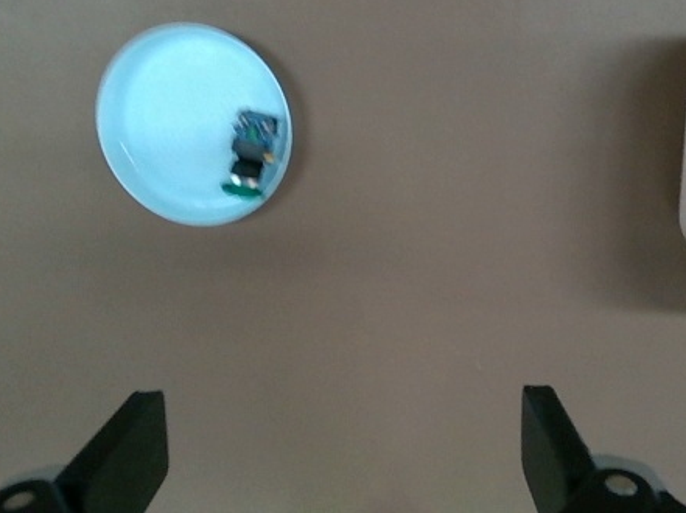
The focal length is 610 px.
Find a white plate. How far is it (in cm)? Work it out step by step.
Position in the image: (175, 90)
Opposite edges: (193, 24), (193, 224)
Size in the image = 224 - 24 = 200 px
Physical size ≈ 18.7 cm
Depth = focal length × physical size / size in the image = 610 × 18.7 / 200 = 57.0 cm
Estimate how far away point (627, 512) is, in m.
0.096
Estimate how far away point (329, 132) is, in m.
0.558
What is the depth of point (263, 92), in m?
0.552
